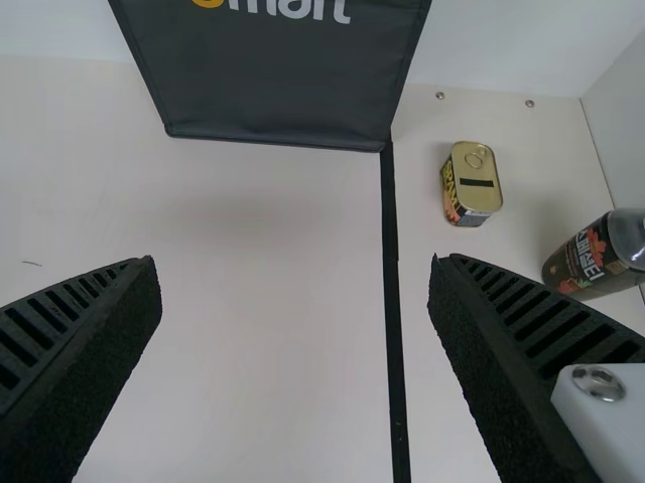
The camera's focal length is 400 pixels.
how wide the tin located at 469,173 is? -> 2.5 inches
Which is at less depth: the tin located at 469,173 or the dark bottle located at 601,262? -> the dark bottle
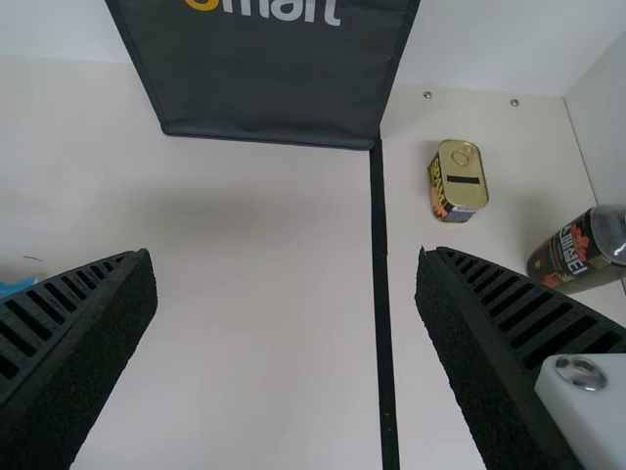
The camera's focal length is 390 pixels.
Which is at less depth: the black strip located at 377,178 or the dark bottle located at 583,257? -> the dark bottle
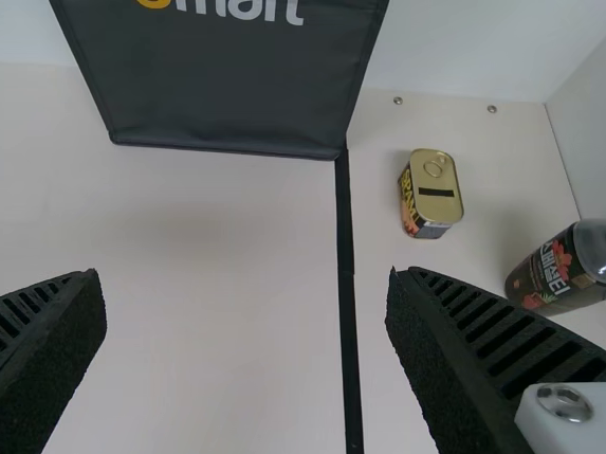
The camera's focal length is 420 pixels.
Which is at less depth: the dark bottle located at 567,275 or the black strip located at 344,212? -> the dark bottle
